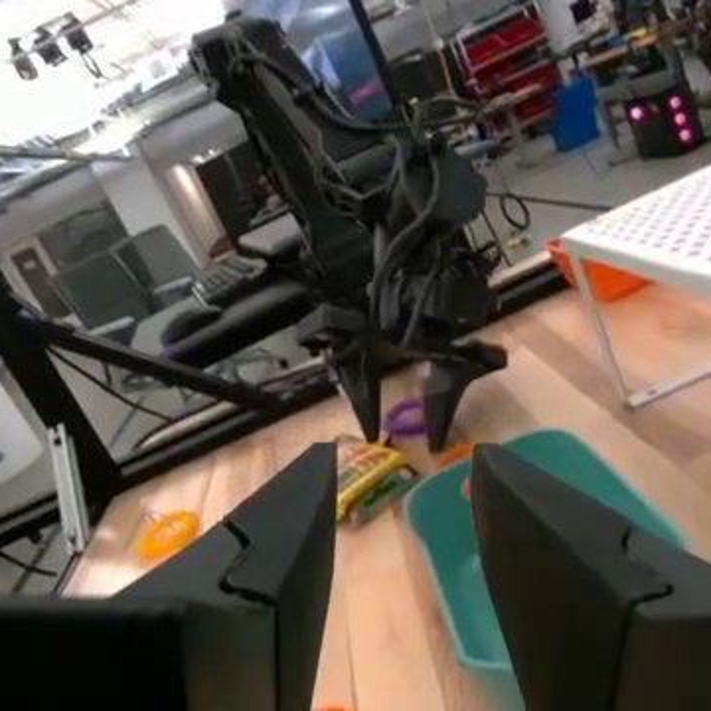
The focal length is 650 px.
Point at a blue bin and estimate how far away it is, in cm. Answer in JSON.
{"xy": [573, 121], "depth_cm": 507.0}
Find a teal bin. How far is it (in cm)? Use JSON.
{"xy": [437, 510], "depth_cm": 36.5}
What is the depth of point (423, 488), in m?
0.367
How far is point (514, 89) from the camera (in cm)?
501.4
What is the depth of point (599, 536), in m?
0.071
